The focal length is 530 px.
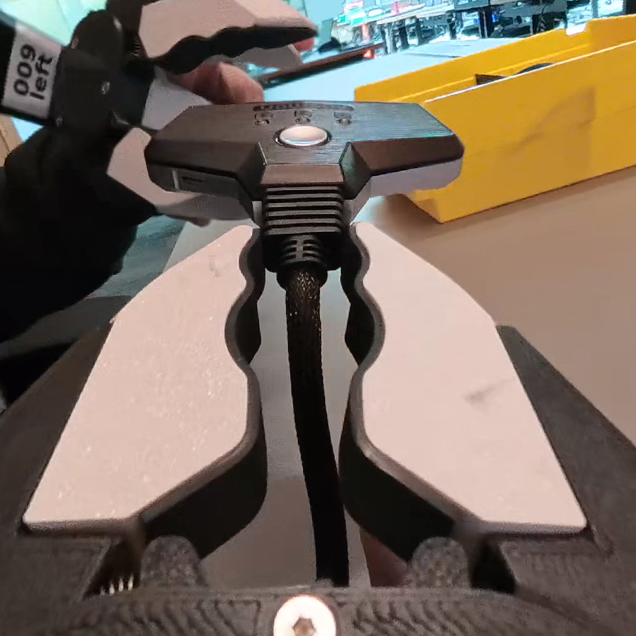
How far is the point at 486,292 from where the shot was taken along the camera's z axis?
1.075 feet

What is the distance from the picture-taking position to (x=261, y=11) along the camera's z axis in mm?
183

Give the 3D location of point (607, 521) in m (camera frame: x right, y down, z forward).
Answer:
(0.035, 0.024, 0.067)

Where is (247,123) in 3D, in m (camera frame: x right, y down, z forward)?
(-0.023, -0.065, 0.166)

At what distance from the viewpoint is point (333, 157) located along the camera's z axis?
14.9 cm

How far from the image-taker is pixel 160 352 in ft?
0.290

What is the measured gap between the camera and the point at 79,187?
1.116 feet

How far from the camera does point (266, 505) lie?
0.226 metres

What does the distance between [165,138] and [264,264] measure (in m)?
0.062

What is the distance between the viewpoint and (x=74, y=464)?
0.071 metres

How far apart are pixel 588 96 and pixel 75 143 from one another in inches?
14.50

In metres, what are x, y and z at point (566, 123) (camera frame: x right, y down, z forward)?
(0.195, -0.156, 0.404)

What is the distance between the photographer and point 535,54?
1.863 ft

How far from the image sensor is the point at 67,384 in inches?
3.23
